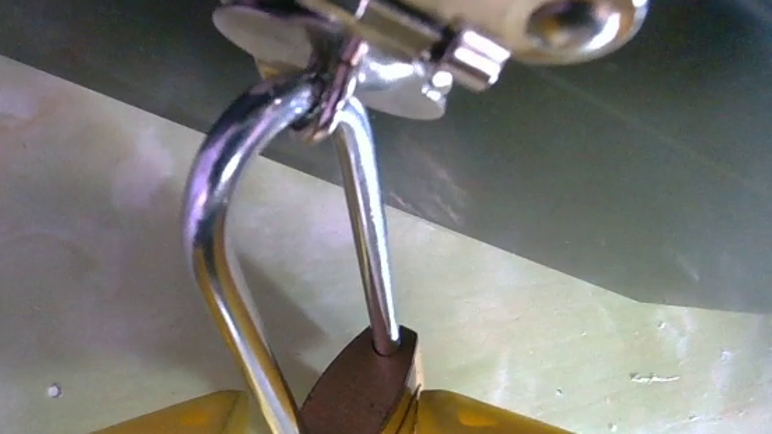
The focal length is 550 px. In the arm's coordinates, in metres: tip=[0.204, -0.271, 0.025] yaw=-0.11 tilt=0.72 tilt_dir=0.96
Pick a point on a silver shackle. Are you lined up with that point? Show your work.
Silver shackle: pixel (307, 102)
Spot straight below the gripper: (331, 384)
Error right in the image ~ -0.018 m
Error up in the image ~ 0.037 m
Image right, in the arm's axes = (cos(yaw), sin(yaw)) = (cos(-0.11), sin(-0.11)) = (0.994, -0.110)
Image up, in the arm's axes = (-sin(yaw), cos(yaw)) = (0.110, 0.994)
Move = error right * image right + error up * image up = -0.018 * (0.994, -0.110) + 0.037 * (0.110, 0.994) = (-0.014, 0.039) m
Target = tip + move = (0.204, -0.271) + (-0.014, 0.039) = (0.190, -0.232) m
Length of the move = sqrt((-0.014)**2 + 0.039**2) = 0.041 m
Lined up (within 0.02 m)? 0.041 >= 0.02, so no
